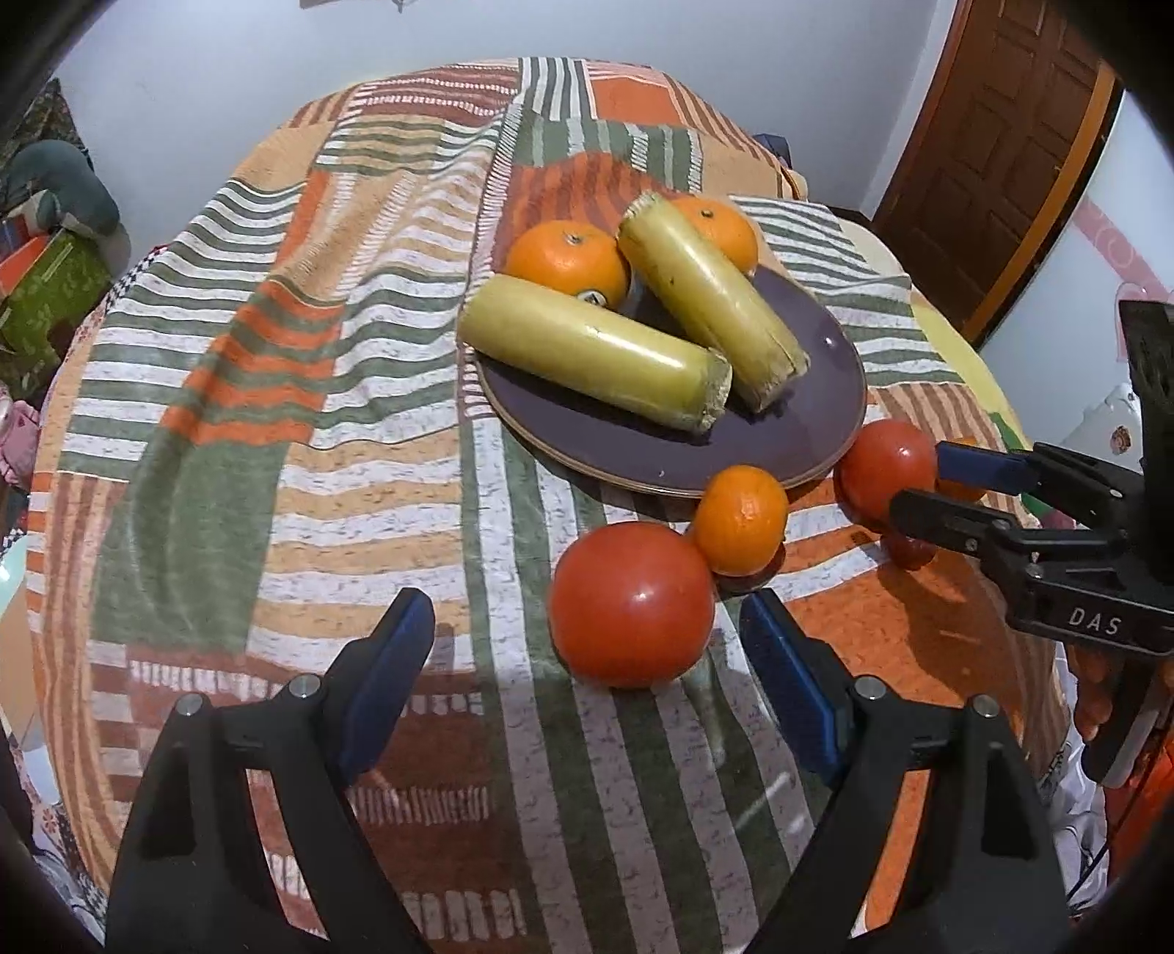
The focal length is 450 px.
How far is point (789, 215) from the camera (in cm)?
32.5
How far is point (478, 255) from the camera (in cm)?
24.6
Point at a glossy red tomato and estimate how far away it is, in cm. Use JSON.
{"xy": [632, 602], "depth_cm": 11.0}
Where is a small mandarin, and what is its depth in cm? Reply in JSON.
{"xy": [742, 519], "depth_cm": 12.2}
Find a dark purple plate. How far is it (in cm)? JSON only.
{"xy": [771, 440], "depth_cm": 18.5}
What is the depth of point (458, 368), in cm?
19.8
